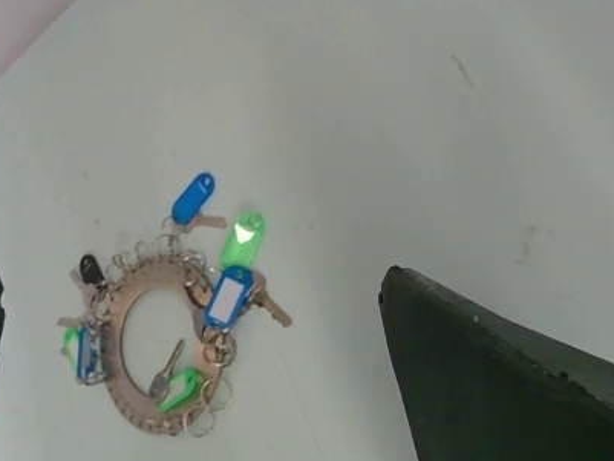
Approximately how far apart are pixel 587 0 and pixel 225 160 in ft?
0.849

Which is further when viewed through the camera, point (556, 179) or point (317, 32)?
point (317, 32)

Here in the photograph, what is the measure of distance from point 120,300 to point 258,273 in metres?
0.144

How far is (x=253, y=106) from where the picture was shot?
0.503 metres

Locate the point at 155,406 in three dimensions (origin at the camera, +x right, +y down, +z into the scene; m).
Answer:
(-0.119, 0.138, 0.508)

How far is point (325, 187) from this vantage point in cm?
46.0

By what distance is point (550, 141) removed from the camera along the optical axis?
1.272 feet

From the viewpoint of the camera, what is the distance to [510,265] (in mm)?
390

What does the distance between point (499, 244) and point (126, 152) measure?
0.333m

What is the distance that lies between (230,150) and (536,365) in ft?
1.412

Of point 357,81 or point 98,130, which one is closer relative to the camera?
point 357,81

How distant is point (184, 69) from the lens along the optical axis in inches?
21.61

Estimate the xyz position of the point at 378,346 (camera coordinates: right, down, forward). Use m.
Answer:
(0.042, 0.071, 0.423)

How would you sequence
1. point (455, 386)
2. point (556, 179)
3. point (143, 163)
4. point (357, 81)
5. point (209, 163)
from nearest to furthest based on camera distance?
point (455, 386), point (556, 179), point (357, 81), point (209, 163), point (143, 163)

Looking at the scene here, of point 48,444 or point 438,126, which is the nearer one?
point 438,126

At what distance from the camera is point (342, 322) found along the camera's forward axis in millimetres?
439

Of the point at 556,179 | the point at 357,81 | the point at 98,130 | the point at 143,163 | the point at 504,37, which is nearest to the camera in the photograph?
the point at 556,179

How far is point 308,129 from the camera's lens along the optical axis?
1.554ft

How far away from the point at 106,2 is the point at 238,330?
1.190ft

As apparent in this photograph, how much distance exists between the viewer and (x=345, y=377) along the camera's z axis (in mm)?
432

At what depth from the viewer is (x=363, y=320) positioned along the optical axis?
1.412ft

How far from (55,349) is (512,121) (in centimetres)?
43.1

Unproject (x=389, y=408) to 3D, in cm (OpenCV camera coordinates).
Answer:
(4.7, 10.6, 41.4)
